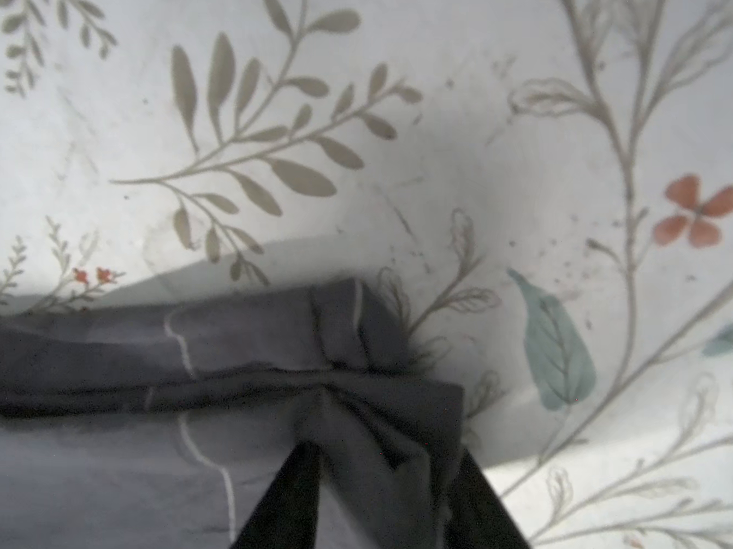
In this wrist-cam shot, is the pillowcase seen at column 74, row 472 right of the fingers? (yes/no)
No
